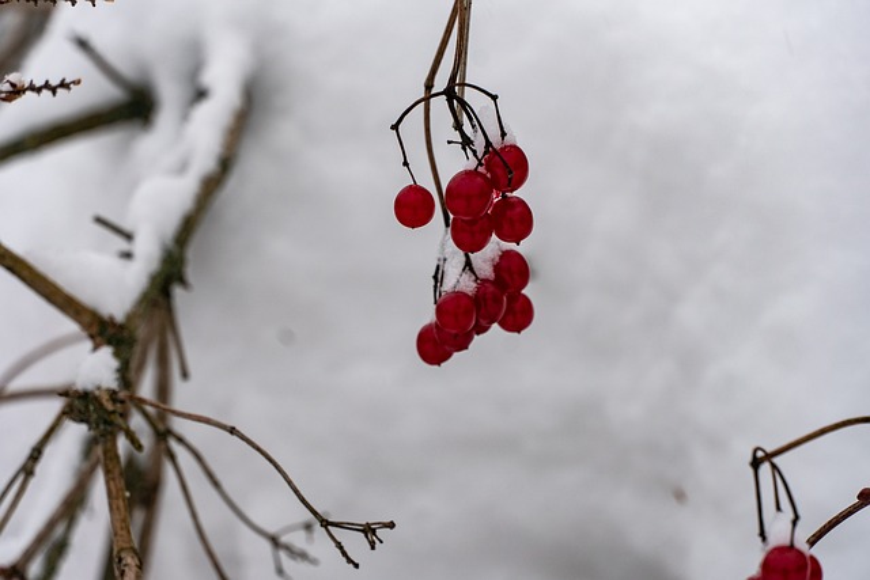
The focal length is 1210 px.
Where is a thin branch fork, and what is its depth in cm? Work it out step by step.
Position in the image: (277, 467)
Opposite edges: (123, 391), (375, 544)
Span in pixels = √((375 − 123)² + (544 − 391)²) = 295 px
Real span ≈ 6.8 cm
Depth = focal length × real span ÷ span in pixels = 1210 × 6.8 ÷ 295 = 27.9 cm
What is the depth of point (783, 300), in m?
0.358
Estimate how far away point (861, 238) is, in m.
0.352
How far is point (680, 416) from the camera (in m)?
0.368
